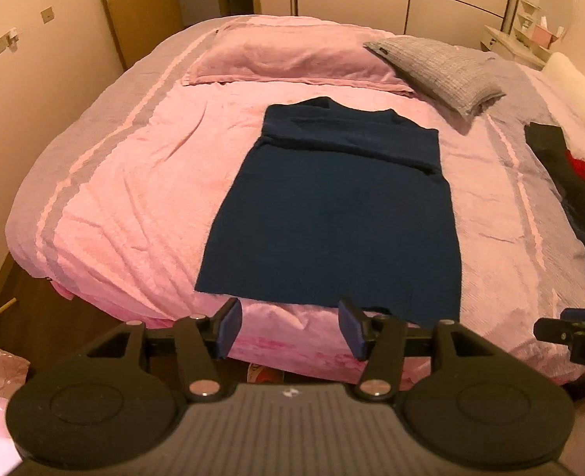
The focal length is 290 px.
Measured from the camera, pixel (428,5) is 152.5 centimetres away.
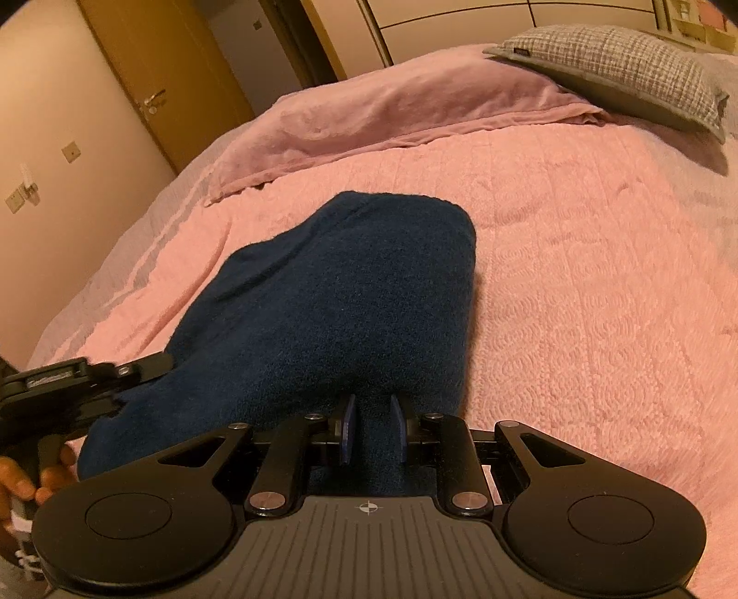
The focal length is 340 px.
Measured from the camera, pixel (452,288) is 17.5 centimetres away.
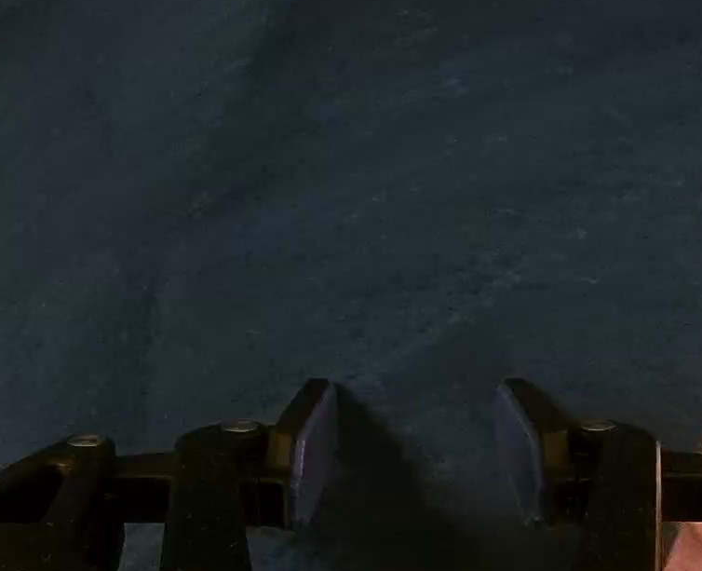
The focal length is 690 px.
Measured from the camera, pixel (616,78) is 16.7 centimetres away.
